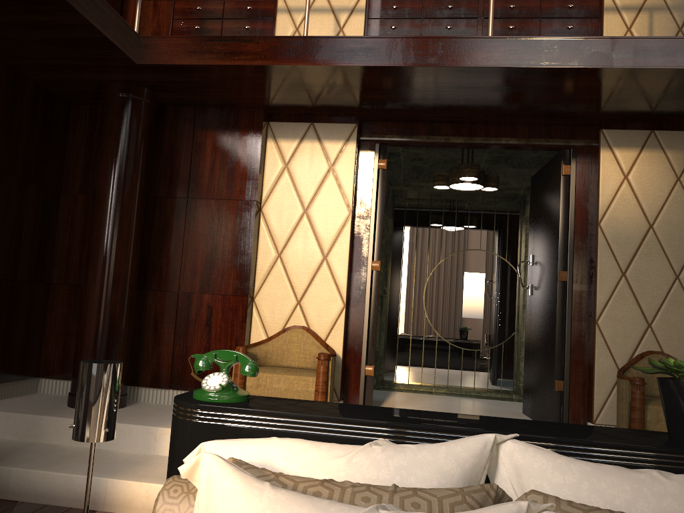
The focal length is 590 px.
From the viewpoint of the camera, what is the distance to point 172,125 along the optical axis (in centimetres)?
389

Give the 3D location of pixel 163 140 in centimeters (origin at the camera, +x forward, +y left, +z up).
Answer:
(389, 117, 76)

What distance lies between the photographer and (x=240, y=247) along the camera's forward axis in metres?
3.74

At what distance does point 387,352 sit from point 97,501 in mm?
3333

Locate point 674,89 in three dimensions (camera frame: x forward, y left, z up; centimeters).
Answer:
(311, -175, 88)

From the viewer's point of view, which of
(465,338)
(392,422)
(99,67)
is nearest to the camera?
(392,422)

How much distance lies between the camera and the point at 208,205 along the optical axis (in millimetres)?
3797

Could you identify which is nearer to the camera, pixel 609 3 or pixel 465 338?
pixel 609 3

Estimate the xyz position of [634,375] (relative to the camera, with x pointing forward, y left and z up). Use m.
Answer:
(3.26, -1.61, -0.66)

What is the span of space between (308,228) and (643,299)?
206cm

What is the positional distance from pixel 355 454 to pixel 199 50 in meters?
2.66

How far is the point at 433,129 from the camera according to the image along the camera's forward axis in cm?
389

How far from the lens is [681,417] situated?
1421mm

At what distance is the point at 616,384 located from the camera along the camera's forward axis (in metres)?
3.19

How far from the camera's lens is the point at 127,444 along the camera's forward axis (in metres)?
3.04

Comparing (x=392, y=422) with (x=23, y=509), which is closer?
(x=392, y=422)

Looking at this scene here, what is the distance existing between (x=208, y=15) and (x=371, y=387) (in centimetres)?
277

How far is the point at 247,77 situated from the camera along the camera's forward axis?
131 inches

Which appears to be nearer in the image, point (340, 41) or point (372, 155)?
point (340, 41)

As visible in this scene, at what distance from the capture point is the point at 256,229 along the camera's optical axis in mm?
3801

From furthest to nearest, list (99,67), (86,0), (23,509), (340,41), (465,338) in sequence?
(465,338), (99,67), (340,41), (86,0), (23,509)

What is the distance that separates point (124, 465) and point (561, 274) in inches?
107

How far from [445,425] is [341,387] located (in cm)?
234
